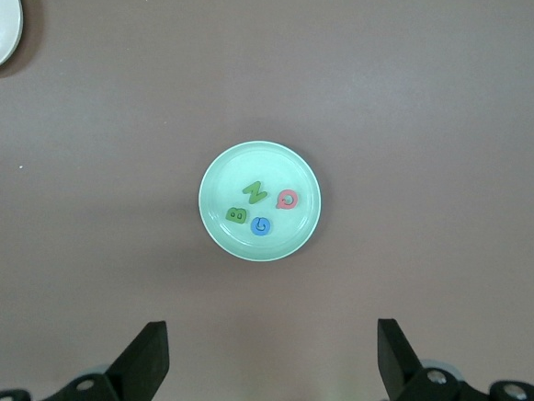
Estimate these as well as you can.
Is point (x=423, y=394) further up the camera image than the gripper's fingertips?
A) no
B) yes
A
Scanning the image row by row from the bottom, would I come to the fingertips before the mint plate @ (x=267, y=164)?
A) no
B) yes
B
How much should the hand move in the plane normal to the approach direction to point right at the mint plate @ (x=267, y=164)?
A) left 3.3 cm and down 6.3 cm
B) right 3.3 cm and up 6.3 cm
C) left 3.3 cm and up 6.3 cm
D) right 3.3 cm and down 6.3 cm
C
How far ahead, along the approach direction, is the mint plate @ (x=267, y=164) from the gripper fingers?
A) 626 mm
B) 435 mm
B
